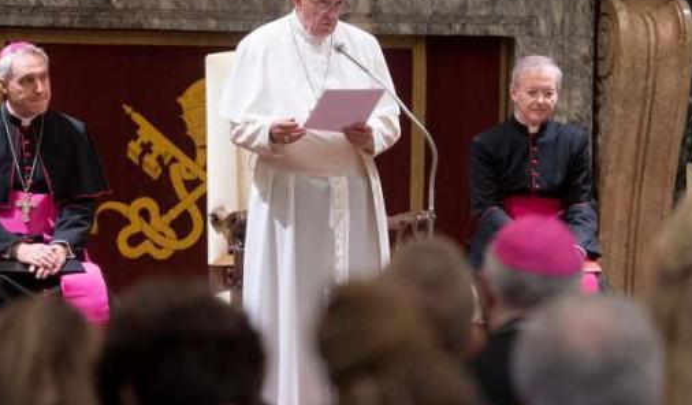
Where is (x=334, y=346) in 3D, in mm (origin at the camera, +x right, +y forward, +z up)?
(-19, 6662, -231)

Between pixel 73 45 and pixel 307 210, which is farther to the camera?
pixel 73 45

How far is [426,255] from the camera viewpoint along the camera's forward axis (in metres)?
8.39

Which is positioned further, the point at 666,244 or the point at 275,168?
the point at 275,168

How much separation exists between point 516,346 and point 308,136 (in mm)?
6609

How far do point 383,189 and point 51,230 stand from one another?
4.06 m

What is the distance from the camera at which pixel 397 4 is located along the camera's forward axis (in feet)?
61.1

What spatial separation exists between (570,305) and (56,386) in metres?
1.19

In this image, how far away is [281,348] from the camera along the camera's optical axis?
15.1 metres

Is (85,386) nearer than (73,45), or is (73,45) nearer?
(85,386)

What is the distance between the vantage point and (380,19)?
18.6 metres

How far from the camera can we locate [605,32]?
18.8m

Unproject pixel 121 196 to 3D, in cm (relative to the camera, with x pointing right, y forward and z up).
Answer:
(-100, 1849, 3)

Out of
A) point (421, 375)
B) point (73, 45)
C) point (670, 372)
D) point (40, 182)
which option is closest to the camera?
point (421, 375)

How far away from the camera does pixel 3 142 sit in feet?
49.2

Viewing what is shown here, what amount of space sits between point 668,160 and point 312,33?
375cm

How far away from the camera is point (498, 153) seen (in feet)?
51.6

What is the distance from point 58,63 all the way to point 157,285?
11526 millimetres

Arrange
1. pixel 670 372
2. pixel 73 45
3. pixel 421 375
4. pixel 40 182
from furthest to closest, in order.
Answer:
pixel 73 45, pixel 40 182, pixel 670 372, pixel 421 375

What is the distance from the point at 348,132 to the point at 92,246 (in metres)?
4.11

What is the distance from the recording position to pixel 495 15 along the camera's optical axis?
1880cm

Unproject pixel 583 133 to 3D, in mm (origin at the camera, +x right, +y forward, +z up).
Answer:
(917, 16102, 267)

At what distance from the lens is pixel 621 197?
18592 mm
